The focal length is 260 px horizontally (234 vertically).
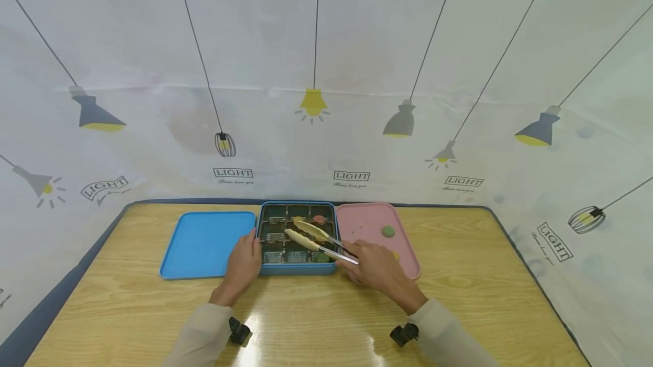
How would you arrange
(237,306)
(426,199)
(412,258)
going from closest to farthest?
(237,306), (412,258), (426,199)

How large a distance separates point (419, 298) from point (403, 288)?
0.03 meters

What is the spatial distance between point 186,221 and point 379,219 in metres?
0.49

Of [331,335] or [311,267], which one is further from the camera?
[311,267]

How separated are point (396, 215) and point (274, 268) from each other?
35.3 cm

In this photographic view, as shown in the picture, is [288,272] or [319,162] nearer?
[288,272]

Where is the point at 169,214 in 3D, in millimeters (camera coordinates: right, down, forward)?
(-403, 88, 659)

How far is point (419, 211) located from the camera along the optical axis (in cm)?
72.3

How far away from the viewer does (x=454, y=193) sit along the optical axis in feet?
2.29

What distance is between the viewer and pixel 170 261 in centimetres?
55.1

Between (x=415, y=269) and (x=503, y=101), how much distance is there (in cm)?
43.1

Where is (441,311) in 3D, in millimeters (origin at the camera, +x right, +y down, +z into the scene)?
(174, 214, 386)

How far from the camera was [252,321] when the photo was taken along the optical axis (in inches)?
19.40

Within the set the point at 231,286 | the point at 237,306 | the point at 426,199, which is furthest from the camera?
the point at 426,199

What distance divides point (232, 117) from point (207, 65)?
11.0cm

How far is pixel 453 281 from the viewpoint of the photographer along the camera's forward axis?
583 mm

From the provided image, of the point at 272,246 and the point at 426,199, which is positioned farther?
the point at 426,199

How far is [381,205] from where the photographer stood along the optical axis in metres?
0.71

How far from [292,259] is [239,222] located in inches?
6.81

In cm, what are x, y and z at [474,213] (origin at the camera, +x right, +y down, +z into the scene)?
(42.4, 9.4, 73.0)

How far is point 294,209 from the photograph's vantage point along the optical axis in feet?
2.09

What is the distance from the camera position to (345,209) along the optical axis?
2.292 feet

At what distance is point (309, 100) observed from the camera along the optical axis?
49.5cm
